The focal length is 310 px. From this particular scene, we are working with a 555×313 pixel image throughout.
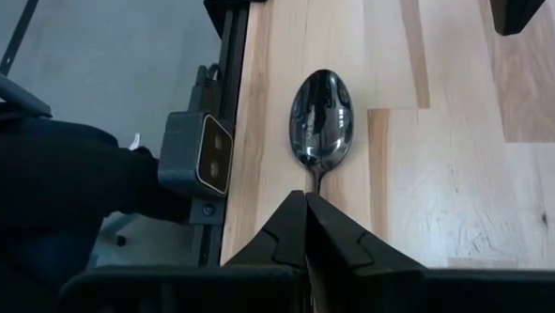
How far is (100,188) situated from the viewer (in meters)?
0.556

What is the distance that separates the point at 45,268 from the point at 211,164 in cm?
57.1

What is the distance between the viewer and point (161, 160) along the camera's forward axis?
175 millimetres

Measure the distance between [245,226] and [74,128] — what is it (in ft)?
1.846

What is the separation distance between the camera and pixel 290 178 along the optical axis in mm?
213

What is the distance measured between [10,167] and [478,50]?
70.0cm

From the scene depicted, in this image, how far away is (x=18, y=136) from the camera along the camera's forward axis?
0.563m

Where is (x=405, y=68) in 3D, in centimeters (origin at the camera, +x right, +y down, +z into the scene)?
(9.5, -6.6, 22.7)

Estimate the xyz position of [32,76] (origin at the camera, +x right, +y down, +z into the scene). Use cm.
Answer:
(-114.1, -37.2, 140.7)

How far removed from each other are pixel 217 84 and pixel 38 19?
6.041 feet

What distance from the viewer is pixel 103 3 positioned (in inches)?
58.85

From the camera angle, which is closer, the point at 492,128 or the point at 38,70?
the point at 492,128

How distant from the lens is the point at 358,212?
0.199 m

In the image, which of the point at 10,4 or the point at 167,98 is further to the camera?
the point at 10,4

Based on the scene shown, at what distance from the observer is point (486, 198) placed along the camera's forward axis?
0.190m

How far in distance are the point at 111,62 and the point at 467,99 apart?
4.899 feet

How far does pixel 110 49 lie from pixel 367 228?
154.3 cm

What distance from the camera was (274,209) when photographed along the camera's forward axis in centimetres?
20.8

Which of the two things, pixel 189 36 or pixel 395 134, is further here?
pixel 189 36

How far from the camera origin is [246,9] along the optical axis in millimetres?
269

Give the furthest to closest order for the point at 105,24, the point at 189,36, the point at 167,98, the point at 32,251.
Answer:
the point at 105,24
the point at 189,36
the point at 167,98
the point at 32,251

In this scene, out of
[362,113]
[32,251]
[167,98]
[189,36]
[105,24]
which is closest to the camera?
[362,113]

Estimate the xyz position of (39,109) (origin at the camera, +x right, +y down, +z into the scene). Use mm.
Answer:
(-563, -111, 718)
